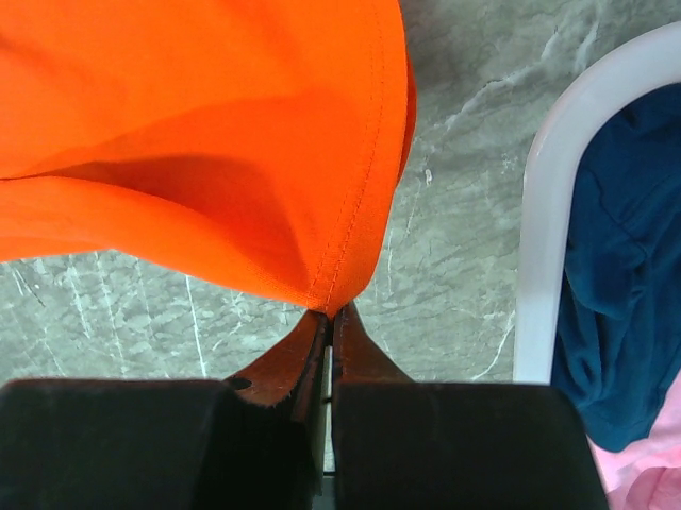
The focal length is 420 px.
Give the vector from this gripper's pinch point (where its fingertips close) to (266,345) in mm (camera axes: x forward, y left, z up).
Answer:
(181, 60, -55)

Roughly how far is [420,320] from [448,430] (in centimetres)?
26.4

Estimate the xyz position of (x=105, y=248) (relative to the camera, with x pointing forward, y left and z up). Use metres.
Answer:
(0.278, 0.163, 0.003)

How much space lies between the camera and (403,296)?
282 mm

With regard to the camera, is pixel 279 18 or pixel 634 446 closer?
pixel 279 18

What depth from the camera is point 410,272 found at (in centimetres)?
27.1

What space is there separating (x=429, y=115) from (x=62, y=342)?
1.233 ft

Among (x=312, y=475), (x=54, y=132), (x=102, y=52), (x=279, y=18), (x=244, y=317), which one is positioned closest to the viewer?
(x=312, y=475)

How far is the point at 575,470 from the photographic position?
1.16 inches

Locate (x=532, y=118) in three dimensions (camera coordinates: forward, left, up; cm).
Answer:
(21.0, -9.2, 6.8)

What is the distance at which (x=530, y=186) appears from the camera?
0.122m

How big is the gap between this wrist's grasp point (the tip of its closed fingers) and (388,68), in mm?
104

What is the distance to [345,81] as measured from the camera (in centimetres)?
19.2

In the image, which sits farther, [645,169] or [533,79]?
[533,79]

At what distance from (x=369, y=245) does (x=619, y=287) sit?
0.099 meters

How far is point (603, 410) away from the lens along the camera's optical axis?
0.699 feet

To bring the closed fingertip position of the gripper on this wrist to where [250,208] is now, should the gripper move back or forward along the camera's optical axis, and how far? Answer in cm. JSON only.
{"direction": "forward", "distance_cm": 7.7}

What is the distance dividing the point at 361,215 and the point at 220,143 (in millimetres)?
115

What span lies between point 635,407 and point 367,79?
20.7 cm

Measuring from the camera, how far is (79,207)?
253 millimetres

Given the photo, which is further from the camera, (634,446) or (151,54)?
(634,446)

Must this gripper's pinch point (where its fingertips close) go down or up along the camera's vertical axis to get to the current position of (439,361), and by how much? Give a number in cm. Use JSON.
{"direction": "down", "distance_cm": 6.1}

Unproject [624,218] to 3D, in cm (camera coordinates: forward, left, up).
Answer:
(16.0, -10.6, 1.3)

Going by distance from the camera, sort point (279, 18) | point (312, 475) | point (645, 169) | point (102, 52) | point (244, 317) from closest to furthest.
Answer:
point (312, 475) < point (645, 169) < point (279, 18) < point (102, 52) < point (244, 317)

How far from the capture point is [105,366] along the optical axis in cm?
38.4

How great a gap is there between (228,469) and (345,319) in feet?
0.263

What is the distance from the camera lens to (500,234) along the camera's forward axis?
0.805 ft
